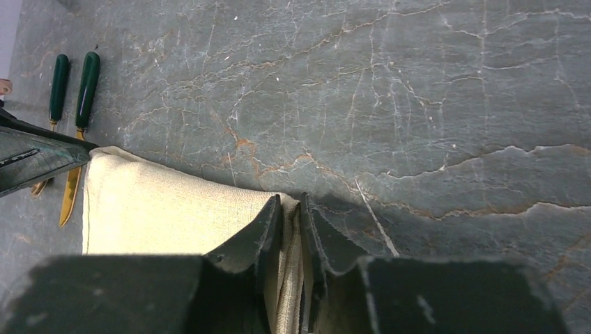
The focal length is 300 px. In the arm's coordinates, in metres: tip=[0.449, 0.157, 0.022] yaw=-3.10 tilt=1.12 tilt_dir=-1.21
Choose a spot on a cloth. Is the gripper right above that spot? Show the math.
Cloth: at (159, 211)
Spot straight below the gripper: (305, 202)
Gap right in the image: about -0.115 m
Gap up in the image: about -0.005 m
Image right, in the arm's axes = (cos(yaw), sin(yaw)) = (cos(-3.10), sin(-3.10)) = (-0.999, -0.042)
Image up, in the arm's axes = (-sin(yaw), cos(yaw)) = (0.042, -0.999)
Move = gap right * image right + gap up * image up = -0.115 * (-0.999, -0.042) + (-0.005) * (0.042, -0.999) = (0.115, 0.010) m
Target = tip + move = (0.449, 0.157) + (0.115, 0.010) = (0.564, 0.167) m
Length of the move = sqrt(0.115^2 + 0.010^2) = 0.115 m
Lined up (within 0.02 m)? 0.115 >= 0.02, so no
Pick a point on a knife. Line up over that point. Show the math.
Knife: at (91, 67)
Spot straight below the gripper: (305, 202)
Gap right in the image: about -0.260 m
Gap up in the image: about 0.145 m
Image right, in the arm's axes = (cos(yaw), sin(yaw)) = (cos(-3.10), sin(-3.10)) = (-0.999, -0.042)
Image up, in the arm's axes = (-sin(yaw), cos(yaw)) = (0.042, -0.999)
Move = gap right * image right + gap up * image up = -0.260 * (-0.999, -0.042) + 0.145 * (0.042, -0.999) = (0.266, -0.134) m
Target = tip + move = (0.449, 0.157) + (0.266, -0.134) = (0.715, 0.023) m
Length of the move = sqrt(0.266^2 + (-0.134)^2) = 0.298 m
Already lined up (within 0.02 m)? 0.298 >= 0.02, so no
